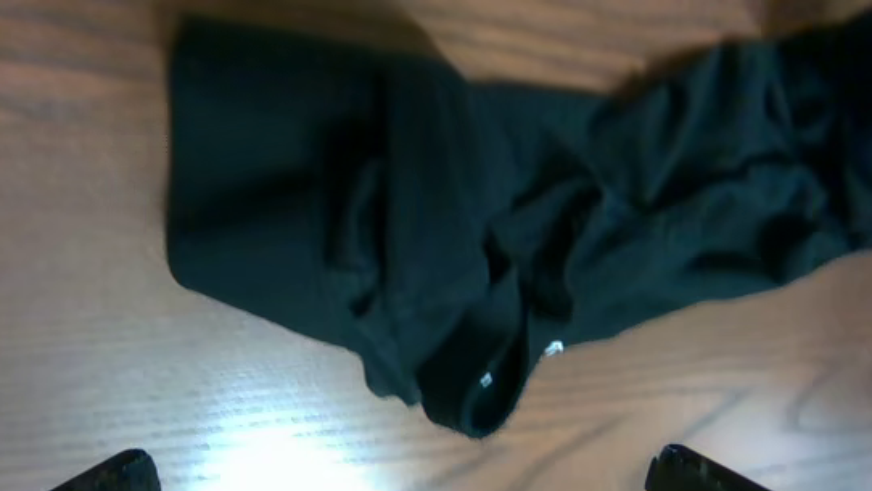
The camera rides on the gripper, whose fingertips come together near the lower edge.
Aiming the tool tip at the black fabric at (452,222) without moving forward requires 1.9 centimetres right and 0.8 centimetres up.
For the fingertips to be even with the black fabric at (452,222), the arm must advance 11.8 centimetres.
